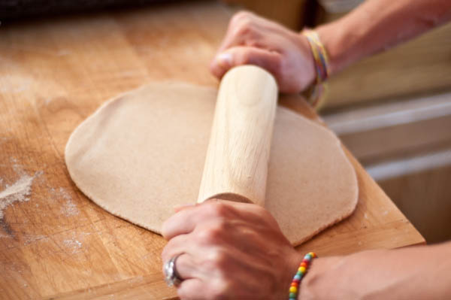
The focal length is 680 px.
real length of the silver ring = 0.022m
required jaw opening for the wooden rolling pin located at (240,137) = 0.054m
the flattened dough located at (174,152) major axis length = 0.275m
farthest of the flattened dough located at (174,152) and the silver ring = the flattened dough
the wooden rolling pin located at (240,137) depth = 0.616m
